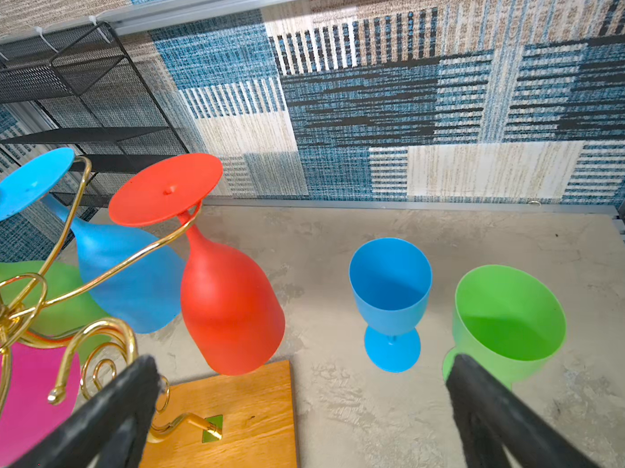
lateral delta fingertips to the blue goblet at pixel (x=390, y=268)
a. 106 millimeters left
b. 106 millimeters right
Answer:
b. 106 millimeters right
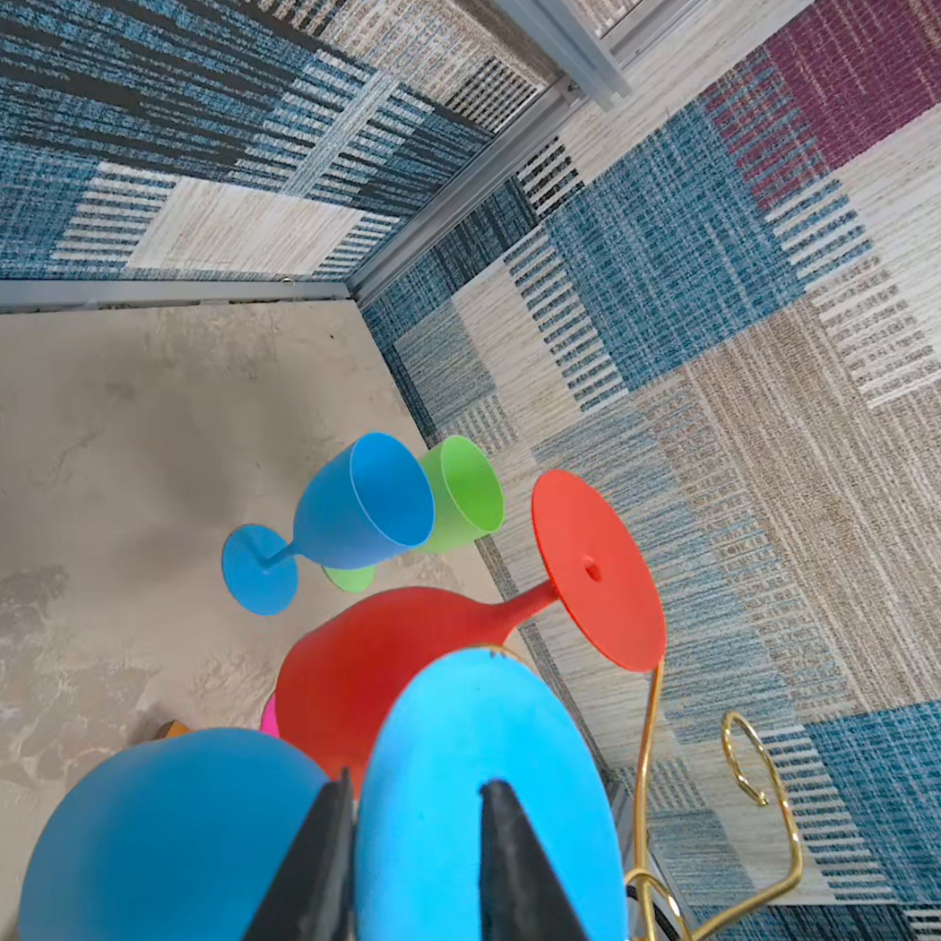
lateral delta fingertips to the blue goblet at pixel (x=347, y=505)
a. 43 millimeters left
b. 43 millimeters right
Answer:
a. 43 millimeters left
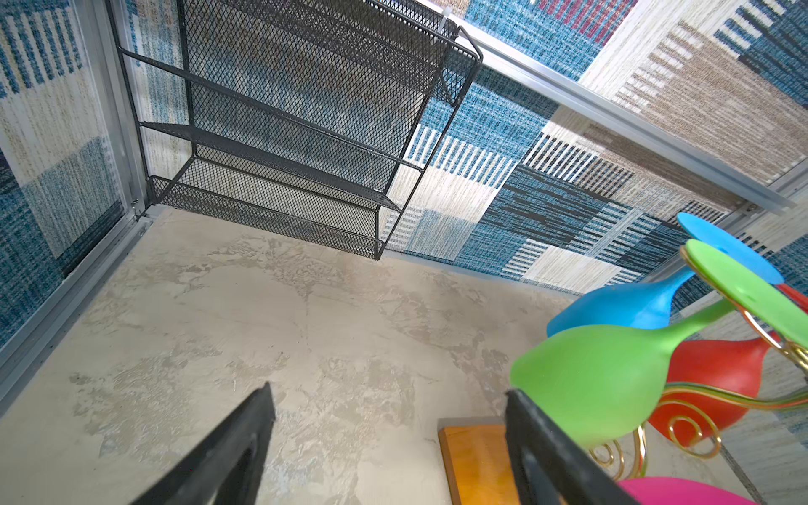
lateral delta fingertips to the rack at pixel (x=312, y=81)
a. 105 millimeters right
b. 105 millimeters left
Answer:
b. 105 millimeters left
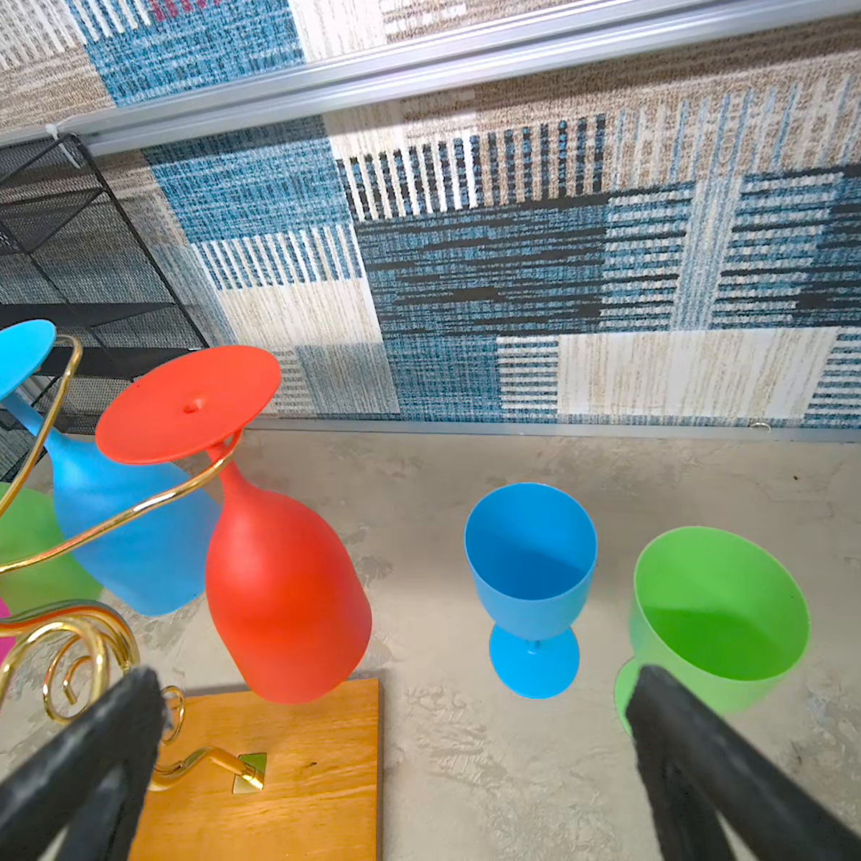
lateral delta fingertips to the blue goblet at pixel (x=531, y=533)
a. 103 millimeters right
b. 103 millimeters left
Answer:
a. 103 millimeters right
